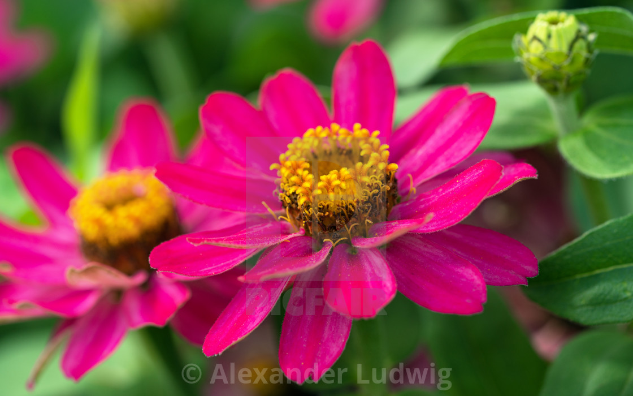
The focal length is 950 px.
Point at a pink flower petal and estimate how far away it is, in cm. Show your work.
Location: (219, 188)
Edge pixels: (156, 173), (278, 201)
Size in pixels = √((278 − 156)² + (201 − 173)²) = 125 px
Real size ≈ 2.0 cm
Depth = focal length × real size ÷ size in pixels = 950 × 2.0 ÷ 125 = 15.2 cm
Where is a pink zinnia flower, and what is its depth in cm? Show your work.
Location: (346, 206)
Edge pixels: (150, 257), (533, 174)
Size in pixels = √((533 − 150)² + (257 − 174)²) = 392 px
Real size ≈ 6.0 cm
Depth = focal length × real size ÷ size in pixels = 950 × 6.0 ÷ 392 = 14.5 cm
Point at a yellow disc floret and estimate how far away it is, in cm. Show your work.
Location: (336, 180)
Edge pixels: (279, 186), (394, 173)
Size in pixels = √((394 − 279)² + (186 − 173)²) = 116 px
Real size ≈ 1.8 cm
Depth = focal length × real size ÷ size in pixels = 950 × 1.8 ÷ 116 = 14.7 cm
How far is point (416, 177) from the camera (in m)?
0.148
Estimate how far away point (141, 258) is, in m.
0.166
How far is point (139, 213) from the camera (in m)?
0.168
